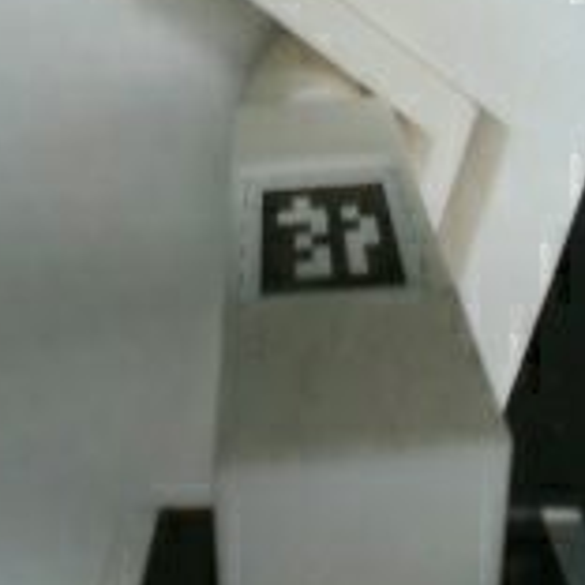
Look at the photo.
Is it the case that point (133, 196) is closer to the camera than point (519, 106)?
No
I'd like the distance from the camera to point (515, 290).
Approximately 0.136 meters
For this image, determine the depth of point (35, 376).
Approximately 0.159 meters
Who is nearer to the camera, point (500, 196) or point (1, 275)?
Point (500, 196)
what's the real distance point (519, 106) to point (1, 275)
Approximately 0.125 meters
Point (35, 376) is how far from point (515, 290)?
Approximately 0.122 meters
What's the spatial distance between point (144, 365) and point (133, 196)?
Approximately 0.028 meters
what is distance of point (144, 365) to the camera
Approximately 0.161 meters
